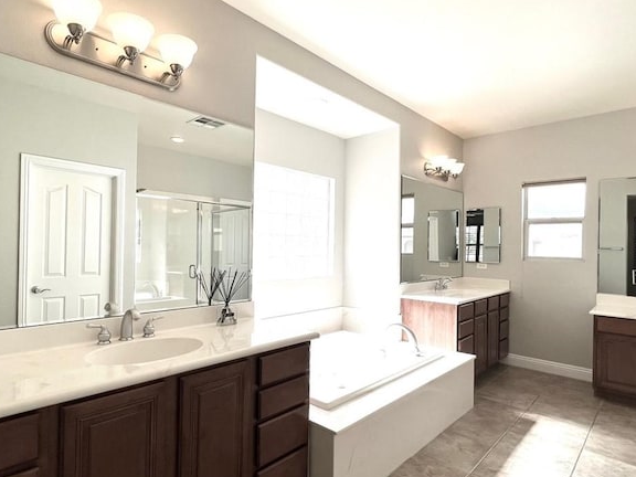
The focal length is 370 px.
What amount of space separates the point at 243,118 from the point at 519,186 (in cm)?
339

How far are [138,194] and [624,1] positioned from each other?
2834 mm

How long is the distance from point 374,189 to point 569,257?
220cm

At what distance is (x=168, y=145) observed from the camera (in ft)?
6.37

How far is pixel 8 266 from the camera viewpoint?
4.63ft

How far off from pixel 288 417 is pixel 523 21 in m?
2.66

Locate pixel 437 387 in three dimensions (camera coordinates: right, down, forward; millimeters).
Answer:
(837, 1043, 2638)

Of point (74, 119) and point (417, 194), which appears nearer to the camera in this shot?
point (74, 119)

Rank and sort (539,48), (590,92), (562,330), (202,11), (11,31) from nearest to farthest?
(11,31)
(202,11)
(539,48)
(590,92)
(562,330)

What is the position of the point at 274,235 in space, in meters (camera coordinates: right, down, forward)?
(-0.41, -0.02, 3.45)

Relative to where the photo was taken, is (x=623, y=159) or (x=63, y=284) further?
(x=623, y=159)

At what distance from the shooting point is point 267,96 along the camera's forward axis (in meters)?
3.00

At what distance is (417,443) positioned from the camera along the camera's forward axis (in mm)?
2406

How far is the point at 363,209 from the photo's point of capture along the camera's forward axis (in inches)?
154

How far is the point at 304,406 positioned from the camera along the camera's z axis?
1840 mm

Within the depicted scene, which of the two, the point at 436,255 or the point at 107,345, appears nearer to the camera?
the point at 107,345

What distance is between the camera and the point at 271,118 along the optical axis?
334 cm

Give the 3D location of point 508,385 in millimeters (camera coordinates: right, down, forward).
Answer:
(1847, 1434, 3683)

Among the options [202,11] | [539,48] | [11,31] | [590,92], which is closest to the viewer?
[11,31]

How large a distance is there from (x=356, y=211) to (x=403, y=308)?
1.11 m

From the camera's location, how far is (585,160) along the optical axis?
3954mm

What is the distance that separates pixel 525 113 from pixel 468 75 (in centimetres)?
118

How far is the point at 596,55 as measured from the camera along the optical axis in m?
2.75
